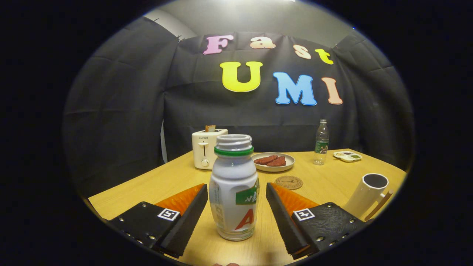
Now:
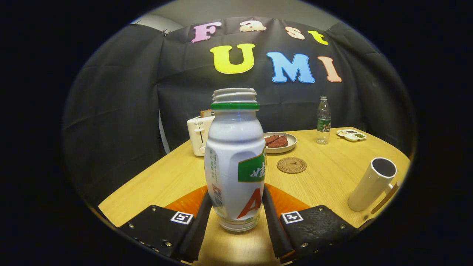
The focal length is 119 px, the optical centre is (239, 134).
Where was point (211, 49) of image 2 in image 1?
[221, 64]
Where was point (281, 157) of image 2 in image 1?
[279, 175]
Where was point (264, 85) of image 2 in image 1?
[267, 106]
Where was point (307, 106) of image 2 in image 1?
[307, 128]
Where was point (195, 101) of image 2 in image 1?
[200, 115]
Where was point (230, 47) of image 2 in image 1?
[238, 64]
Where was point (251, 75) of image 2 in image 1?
[256, 95]
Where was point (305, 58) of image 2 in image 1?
[309, 80]
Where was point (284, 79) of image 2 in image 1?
[287, 100]
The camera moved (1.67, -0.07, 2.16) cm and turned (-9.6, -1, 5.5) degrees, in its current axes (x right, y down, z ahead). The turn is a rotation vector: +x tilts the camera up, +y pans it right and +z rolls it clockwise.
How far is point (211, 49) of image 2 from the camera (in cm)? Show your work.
Match in image 1: (221, 64)
Lens distortion: too large to triangulate
Estimated depth: about 62.8 cm
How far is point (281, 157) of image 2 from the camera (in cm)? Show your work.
Match in image 1: (279, 175)
Lens distortion: too large to triangulate
Estimated depth: about 37.6 cm
